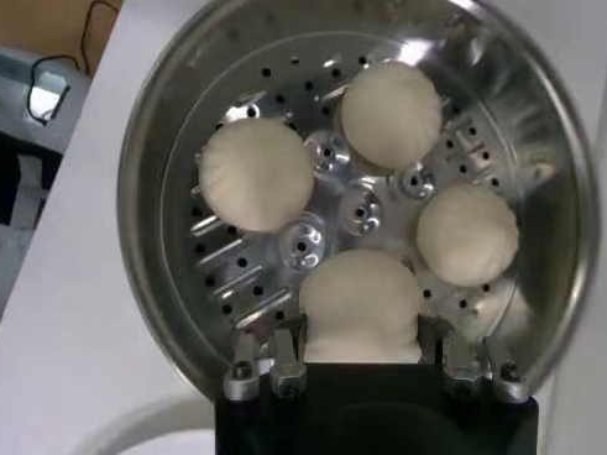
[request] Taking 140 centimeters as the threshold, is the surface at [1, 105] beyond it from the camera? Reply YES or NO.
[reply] NO
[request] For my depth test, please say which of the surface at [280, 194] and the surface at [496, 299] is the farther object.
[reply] The surface at [496, 299]
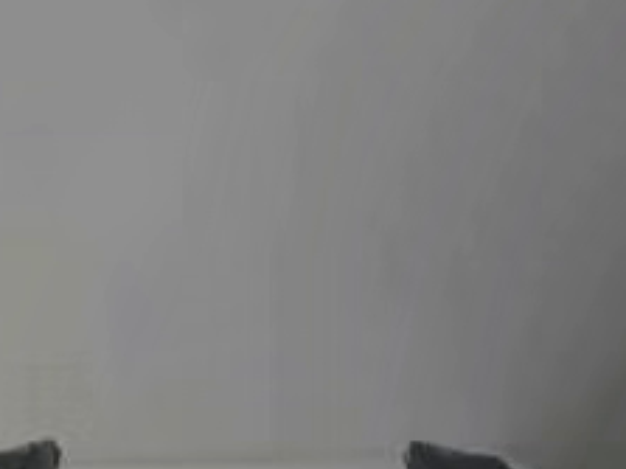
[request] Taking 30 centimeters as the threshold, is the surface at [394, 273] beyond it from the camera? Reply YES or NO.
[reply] YES
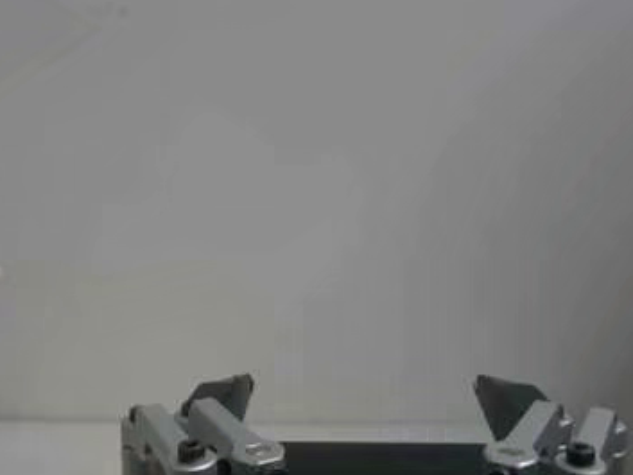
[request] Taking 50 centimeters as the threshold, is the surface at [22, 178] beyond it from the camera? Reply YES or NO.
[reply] YES
